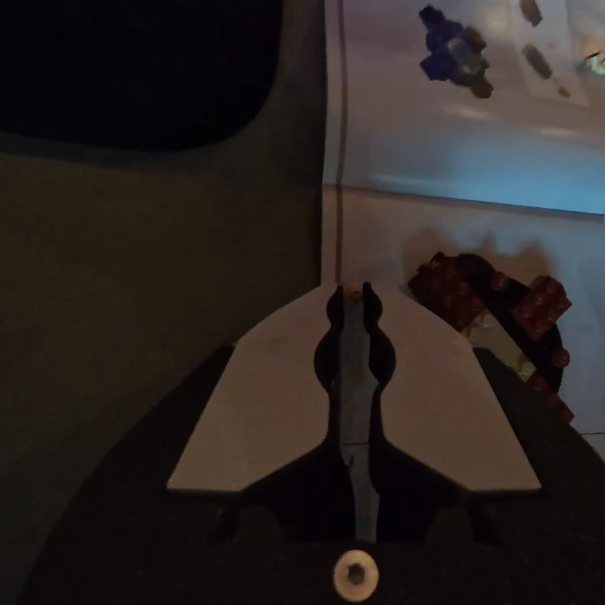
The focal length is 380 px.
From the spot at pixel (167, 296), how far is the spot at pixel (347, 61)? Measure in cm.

12.1 cm

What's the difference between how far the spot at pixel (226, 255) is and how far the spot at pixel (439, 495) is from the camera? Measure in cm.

8.7 cm

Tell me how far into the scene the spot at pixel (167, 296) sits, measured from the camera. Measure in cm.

14.3 cm

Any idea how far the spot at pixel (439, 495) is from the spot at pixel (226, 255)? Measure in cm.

11.2 cm

